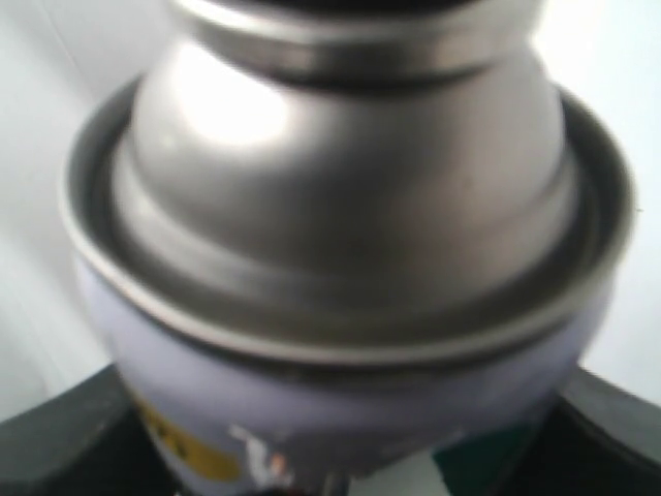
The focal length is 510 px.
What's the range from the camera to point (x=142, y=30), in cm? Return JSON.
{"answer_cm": 61.4}
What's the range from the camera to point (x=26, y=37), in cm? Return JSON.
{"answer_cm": 57.5}
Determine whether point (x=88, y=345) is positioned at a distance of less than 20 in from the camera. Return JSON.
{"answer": false}
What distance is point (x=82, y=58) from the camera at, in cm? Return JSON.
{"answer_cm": 60.4}
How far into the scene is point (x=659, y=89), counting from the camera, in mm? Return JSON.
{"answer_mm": 172}
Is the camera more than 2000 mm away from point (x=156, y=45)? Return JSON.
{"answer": false}
